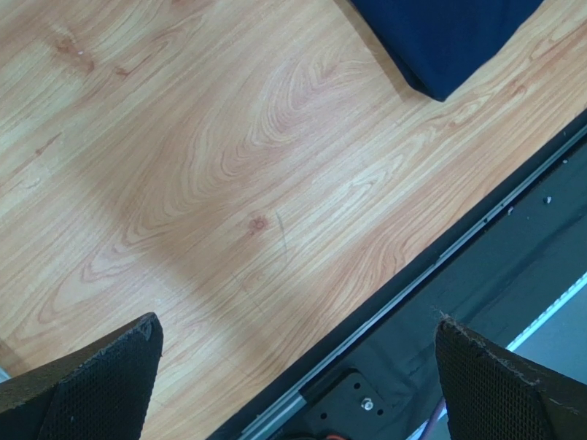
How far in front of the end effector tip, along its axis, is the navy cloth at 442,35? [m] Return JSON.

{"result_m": 0.295}

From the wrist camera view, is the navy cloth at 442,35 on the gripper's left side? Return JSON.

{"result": false}

